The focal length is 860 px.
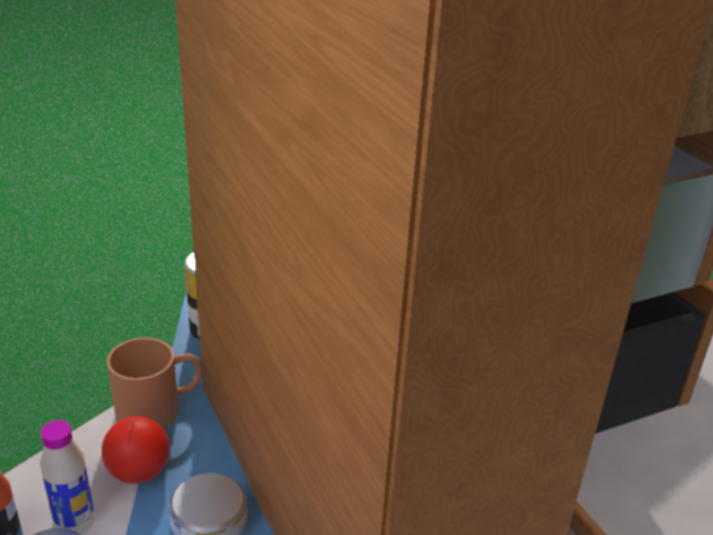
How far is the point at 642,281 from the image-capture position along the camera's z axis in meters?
0.634

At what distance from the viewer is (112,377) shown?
1.029m

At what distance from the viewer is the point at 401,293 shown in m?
0.519

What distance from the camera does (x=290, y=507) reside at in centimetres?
85.6

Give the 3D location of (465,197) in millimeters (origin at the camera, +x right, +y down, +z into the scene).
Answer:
(61, -40, 491)

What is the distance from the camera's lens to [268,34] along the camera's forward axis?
635mm

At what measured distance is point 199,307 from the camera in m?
1.055

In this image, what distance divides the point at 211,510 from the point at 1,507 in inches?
8.49

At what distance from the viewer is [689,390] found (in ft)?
2.422

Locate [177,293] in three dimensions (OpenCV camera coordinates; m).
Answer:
(-0.497, 0.071, 2.363)

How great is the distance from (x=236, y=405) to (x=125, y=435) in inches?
5.10

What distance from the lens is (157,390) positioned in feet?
3.398

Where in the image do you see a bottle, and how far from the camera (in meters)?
(66,478), 0.885 meters
